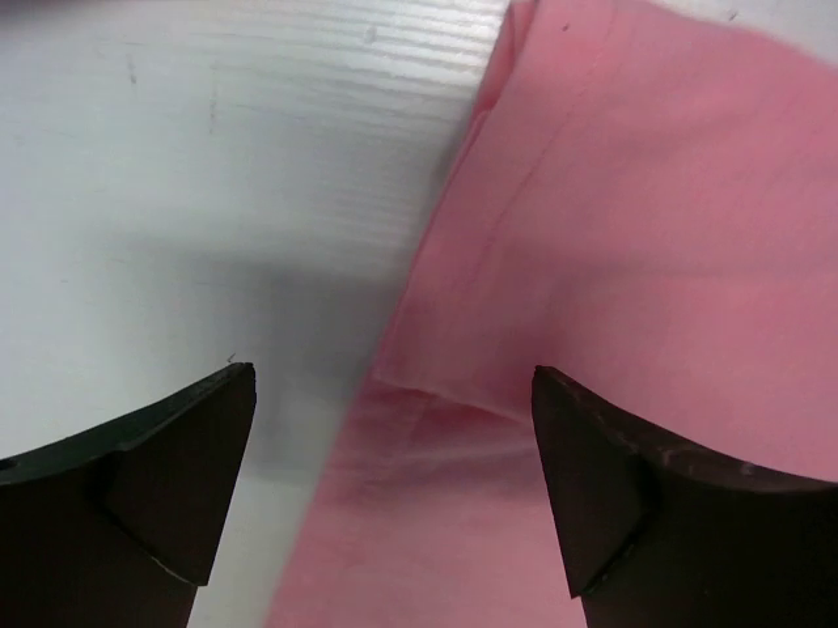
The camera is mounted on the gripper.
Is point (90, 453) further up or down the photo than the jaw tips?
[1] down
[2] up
[1] down
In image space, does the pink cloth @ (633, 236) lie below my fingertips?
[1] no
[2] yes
[1] no
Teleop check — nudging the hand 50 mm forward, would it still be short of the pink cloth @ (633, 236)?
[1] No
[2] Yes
[1] No
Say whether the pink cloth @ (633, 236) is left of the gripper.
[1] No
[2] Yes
[1] No
